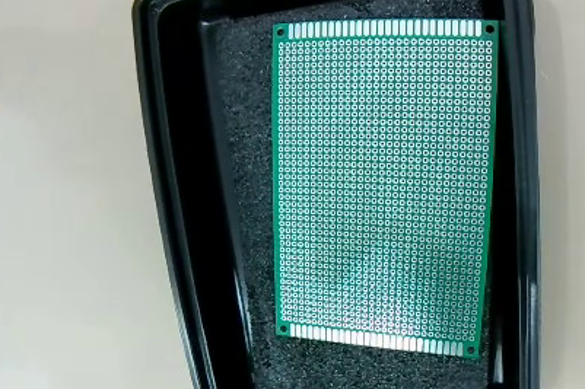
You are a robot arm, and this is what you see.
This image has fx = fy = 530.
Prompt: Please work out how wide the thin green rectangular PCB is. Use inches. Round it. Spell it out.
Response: Three inches

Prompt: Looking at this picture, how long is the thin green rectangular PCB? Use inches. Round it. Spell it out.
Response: Five inches

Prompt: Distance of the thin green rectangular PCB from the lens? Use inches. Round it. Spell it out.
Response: Seven inches

